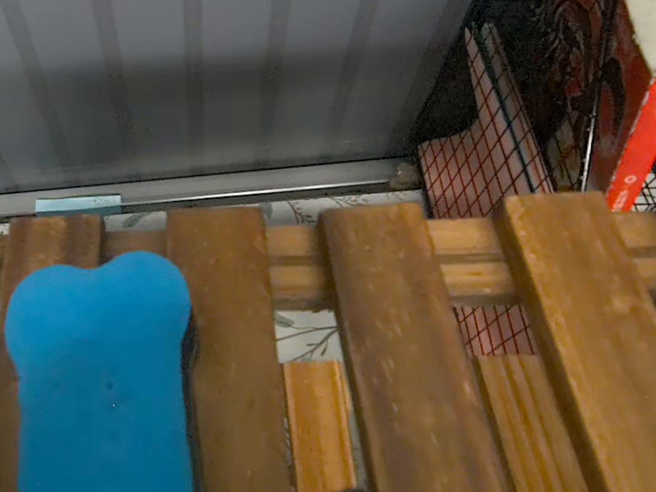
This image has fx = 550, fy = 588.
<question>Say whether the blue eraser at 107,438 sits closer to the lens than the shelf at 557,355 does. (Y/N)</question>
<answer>Y</answer>
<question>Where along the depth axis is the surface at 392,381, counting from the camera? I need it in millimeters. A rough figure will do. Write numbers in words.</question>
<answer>One hundred thirty-two millimetres</answer>
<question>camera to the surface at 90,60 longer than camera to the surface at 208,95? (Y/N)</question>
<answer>N</answer>
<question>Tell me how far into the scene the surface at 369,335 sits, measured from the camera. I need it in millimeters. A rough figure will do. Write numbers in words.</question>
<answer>One hundred thirty-six millimetres</answer>
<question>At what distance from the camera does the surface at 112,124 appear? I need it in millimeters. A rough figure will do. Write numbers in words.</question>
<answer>Four hundred two millimetres</answer>
